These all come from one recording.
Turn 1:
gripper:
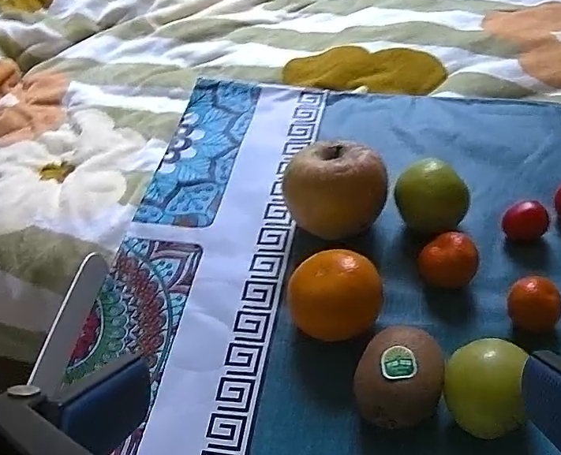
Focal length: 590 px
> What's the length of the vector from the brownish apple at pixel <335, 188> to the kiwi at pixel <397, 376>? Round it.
About 0.14 m.
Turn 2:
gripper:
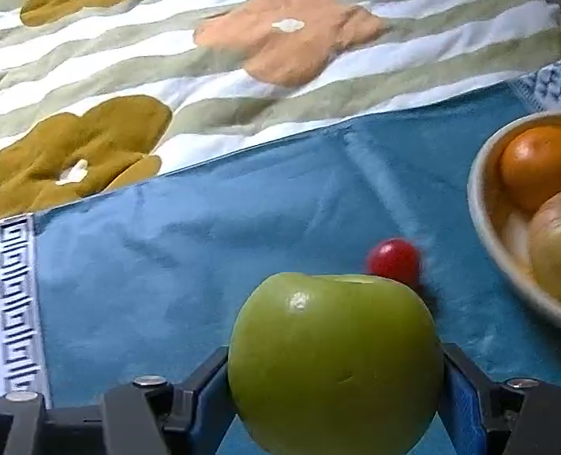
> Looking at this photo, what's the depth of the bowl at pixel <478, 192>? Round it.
About 0.33 m.
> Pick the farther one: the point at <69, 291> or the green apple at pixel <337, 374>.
The point at <69, 291>.
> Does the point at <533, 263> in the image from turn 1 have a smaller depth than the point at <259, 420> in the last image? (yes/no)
No.
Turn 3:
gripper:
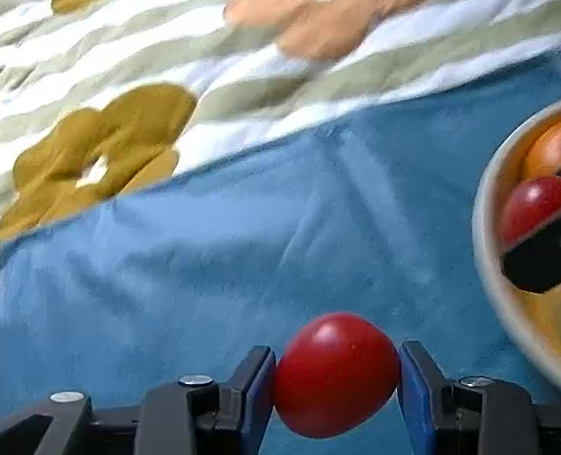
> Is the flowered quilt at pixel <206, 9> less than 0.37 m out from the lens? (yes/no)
No.
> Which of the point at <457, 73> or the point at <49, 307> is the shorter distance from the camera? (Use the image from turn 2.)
The point at <49, 307>.
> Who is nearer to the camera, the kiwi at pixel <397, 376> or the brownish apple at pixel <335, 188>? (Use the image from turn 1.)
The kiwi.
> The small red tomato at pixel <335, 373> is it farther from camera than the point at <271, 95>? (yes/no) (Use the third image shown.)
No.
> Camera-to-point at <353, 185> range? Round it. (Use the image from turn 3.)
About 0.33 m.
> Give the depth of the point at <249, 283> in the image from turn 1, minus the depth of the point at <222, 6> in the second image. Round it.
-0.55 m.
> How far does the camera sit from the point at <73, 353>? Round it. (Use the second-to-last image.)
About 0.32 m.
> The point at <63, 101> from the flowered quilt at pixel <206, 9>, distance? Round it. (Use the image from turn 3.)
About 0.25 m.
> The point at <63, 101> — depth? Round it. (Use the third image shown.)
About 0.79 m.
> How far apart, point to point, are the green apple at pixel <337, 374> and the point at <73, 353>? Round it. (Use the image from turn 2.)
About 0.25 m.
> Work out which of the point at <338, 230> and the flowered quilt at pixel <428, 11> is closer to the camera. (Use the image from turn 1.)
The point at <338, 230>.
